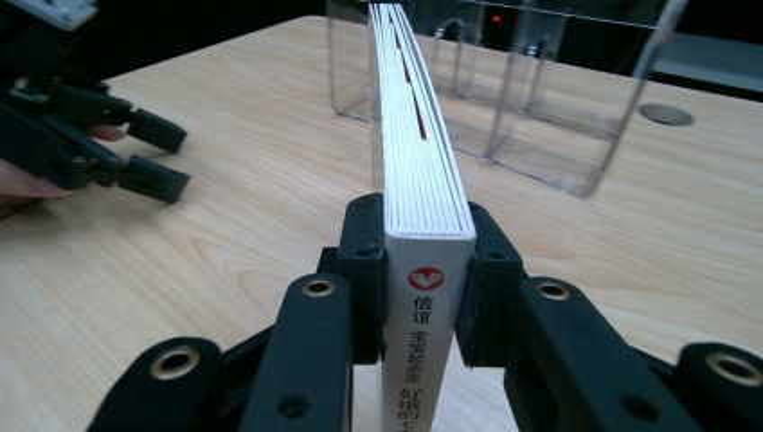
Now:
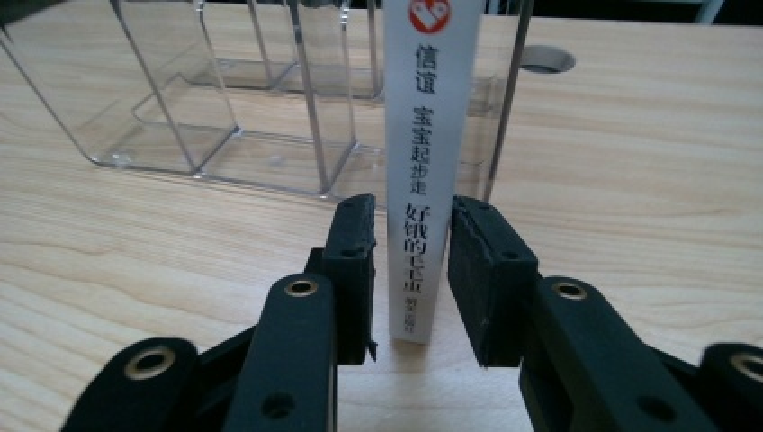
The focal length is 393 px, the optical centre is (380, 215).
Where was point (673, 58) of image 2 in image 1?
out of view
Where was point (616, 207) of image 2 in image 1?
[694, 213]
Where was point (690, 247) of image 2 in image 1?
[746, 246]
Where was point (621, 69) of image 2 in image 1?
[735, 133]
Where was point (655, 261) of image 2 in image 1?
[714, 247]
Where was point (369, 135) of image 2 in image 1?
[519, 136]
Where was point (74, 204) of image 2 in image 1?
[325, 132]
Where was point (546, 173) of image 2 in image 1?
[645, 183]
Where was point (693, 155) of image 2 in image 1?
out of view
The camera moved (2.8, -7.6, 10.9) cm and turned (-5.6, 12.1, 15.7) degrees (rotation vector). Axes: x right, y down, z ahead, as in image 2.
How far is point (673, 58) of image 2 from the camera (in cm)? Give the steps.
Same point in image 1: out of view, so can't triangulate
Depth by eye: about 29.7 cm
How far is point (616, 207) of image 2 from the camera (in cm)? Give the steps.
Same point in image 1: (694, 213)
Lens distortion: small
Without the rotation = (694, 213) rotated by (5.6, -12.1, -15.7) degrees = (565, 112)
Parallax in y = 112 - 207 = -95 px
Pixels from centre = 112 - 215 = -103 px
Depth = (focal length * move down - pixels from centre * move ahead) / parallax = (393 * (-7.6) - (-103) * 10.9) / (-95) = (-2986.8 - (-1122.7)) / (-95) = -1864.1 / (-95) = 19.6 cm
